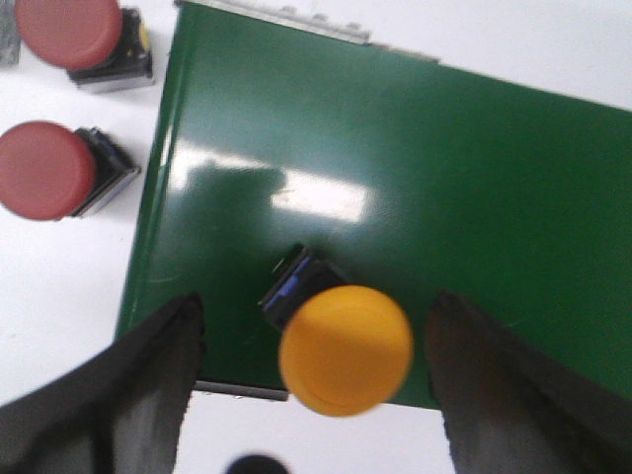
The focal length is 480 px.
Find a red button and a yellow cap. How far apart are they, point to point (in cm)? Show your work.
Red button: at (46, 163), depth ≈ 18.7 cm
Yellow cap: at (346, 353), depth ≈ 14.9 cm
Offset across the image ≈ 12.8 cm
Depth offset = 18.7 − 14.9 = 3.8 cm
Distance = √(offset across the image² + depth offset²) = √(12.8² + 3.8²) = 13.4 cm
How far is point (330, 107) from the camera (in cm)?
20.4
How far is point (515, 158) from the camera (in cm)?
21.7
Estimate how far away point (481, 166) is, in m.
0.215
